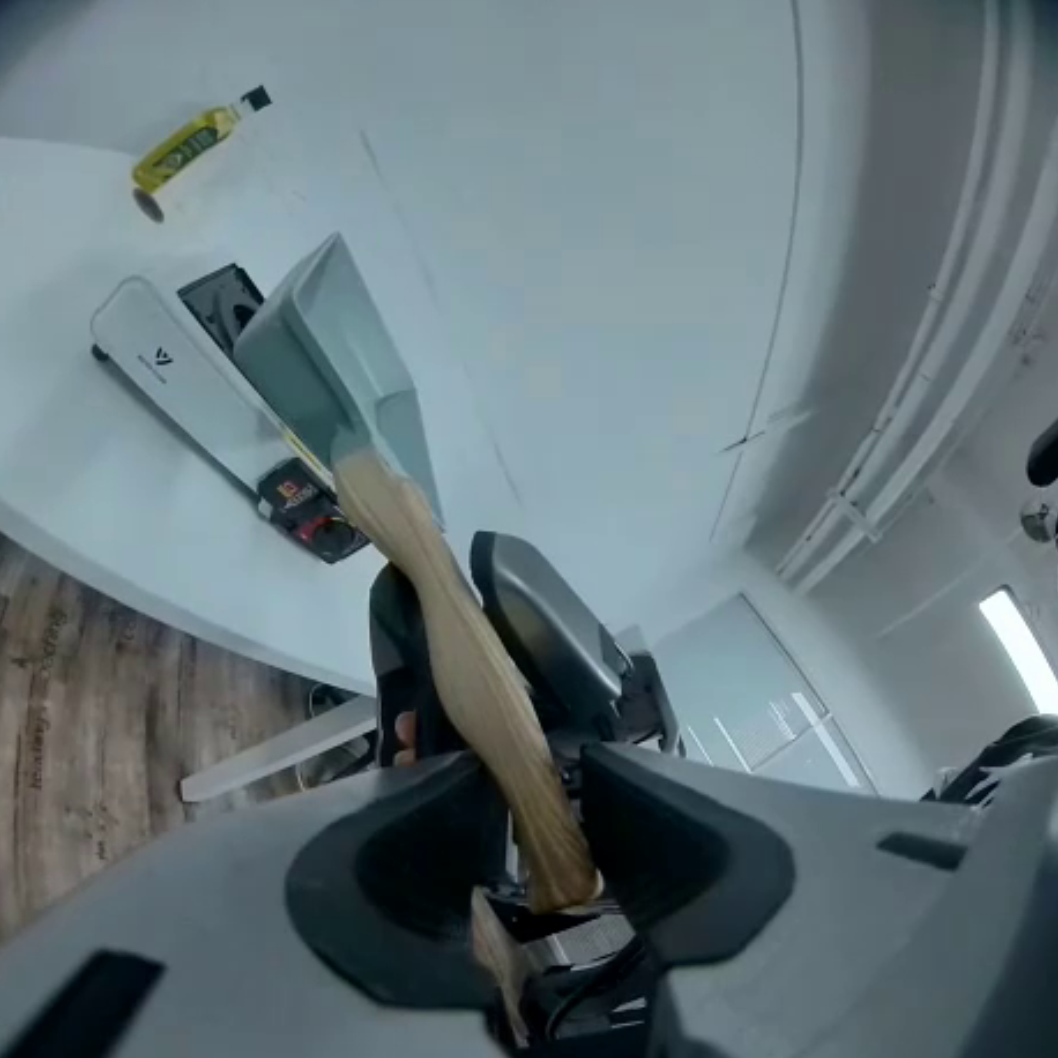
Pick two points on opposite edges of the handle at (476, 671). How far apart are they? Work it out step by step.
Actual span ≈ 2.5 cm
Edge pixels: (436, 690), (509, 656)
Apparent span = √((509 - 436)² + (690 - 656)²) = 81 px
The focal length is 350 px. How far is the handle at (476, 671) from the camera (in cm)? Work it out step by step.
Depth = focal length × actual span / apparent span = 350 × 2.5 / 81 = 10.8 cm
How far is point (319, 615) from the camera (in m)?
0.34
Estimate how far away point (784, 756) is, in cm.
186.1
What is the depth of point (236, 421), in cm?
22.7
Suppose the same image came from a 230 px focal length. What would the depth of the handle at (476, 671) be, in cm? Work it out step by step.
Depth = focal length × actual span / apparent span = 230 × 2.5 / 81 = 7.1 cm
